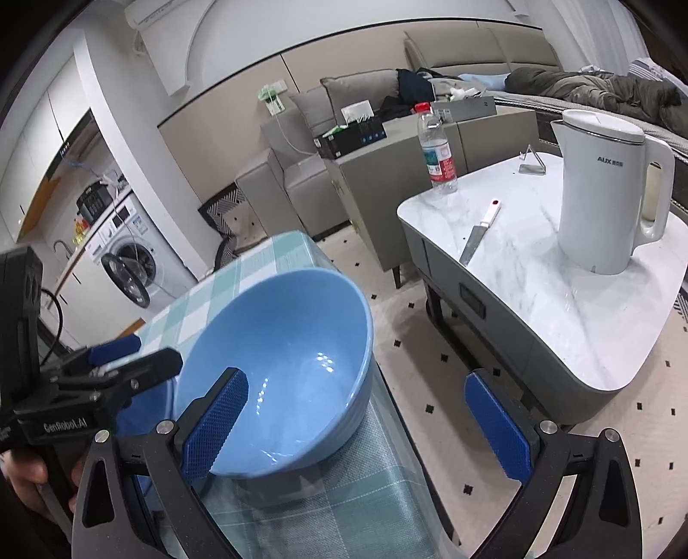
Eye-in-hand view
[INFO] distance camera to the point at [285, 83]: 134.3 cm
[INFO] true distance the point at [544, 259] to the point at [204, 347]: 46.6 cm
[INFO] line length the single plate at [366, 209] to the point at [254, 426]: single plate not found
